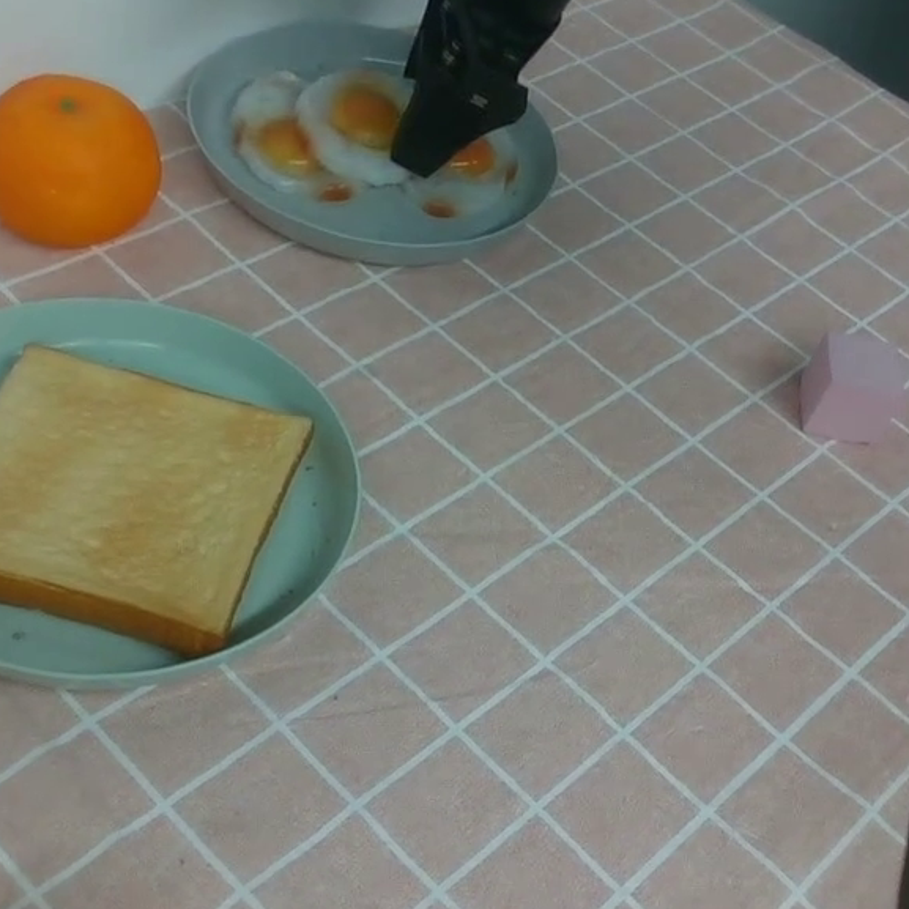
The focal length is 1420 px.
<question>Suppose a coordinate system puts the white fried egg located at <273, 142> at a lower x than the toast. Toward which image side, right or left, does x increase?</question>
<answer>Left.</answer>
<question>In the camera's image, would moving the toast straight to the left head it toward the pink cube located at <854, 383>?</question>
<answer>No.</answer>
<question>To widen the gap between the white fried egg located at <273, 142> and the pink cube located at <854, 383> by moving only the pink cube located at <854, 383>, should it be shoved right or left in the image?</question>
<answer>Right.</answer>
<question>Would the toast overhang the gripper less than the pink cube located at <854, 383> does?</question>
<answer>No.</answer>
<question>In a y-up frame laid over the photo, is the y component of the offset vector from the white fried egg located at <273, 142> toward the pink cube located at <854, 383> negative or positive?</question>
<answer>Negative.</answer>
